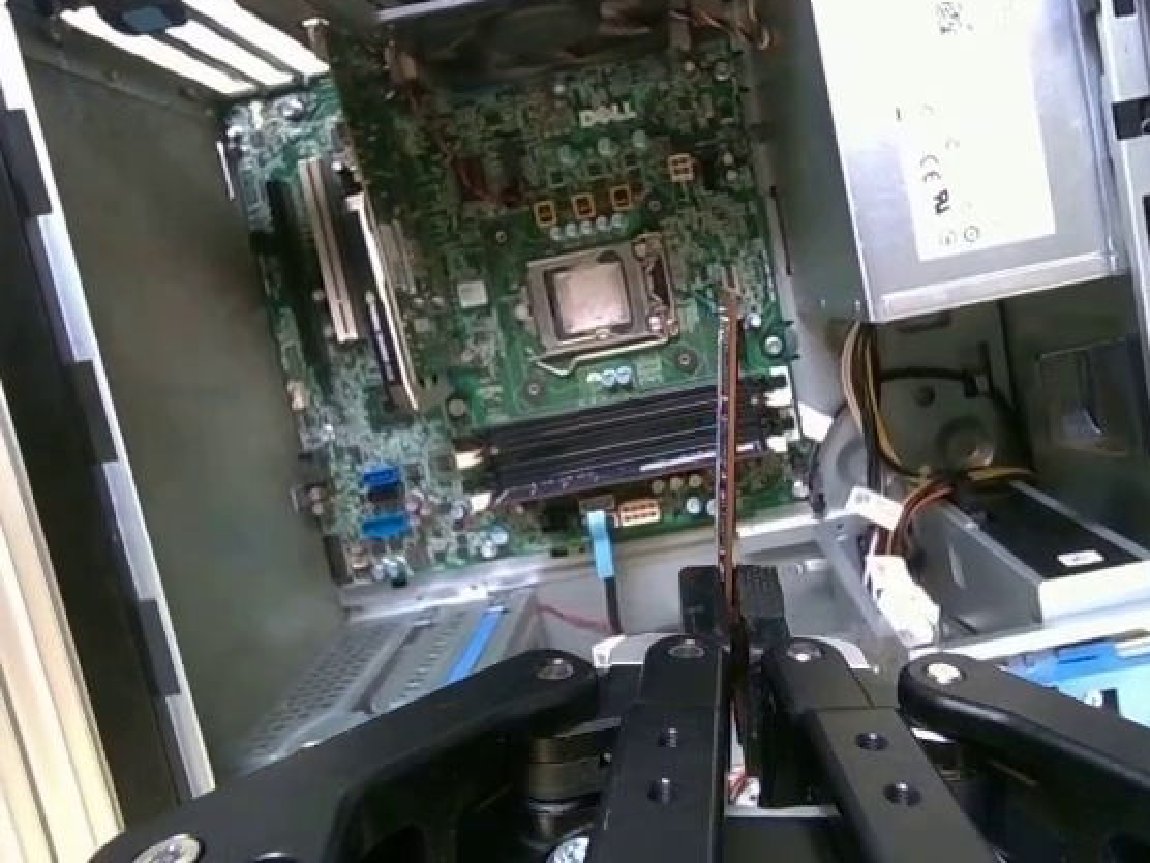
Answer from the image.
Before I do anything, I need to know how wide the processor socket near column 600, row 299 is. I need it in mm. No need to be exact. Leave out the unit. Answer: 67
